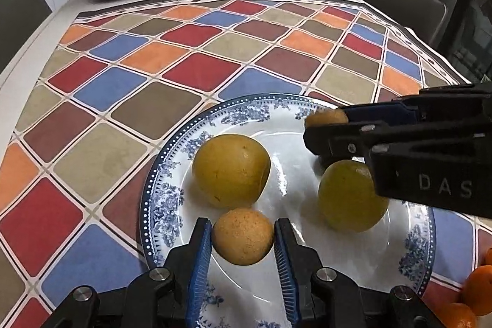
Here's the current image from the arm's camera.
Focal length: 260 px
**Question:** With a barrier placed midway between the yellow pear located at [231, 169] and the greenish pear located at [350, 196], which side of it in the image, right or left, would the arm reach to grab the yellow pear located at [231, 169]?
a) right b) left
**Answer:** b

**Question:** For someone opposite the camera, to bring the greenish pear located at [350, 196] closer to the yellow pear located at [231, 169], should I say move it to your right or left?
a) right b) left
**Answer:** a

